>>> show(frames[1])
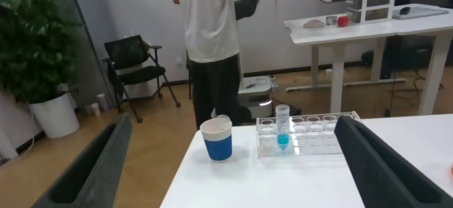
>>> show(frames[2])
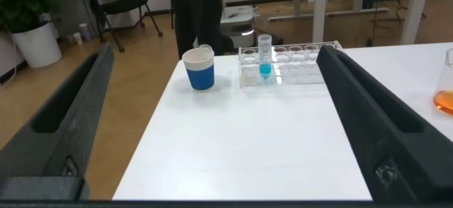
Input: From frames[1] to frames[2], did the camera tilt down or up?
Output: down
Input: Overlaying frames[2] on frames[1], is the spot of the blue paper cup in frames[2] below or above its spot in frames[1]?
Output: above
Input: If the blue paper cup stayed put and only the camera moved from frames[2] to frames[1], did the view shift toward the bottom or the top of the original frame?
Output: the top
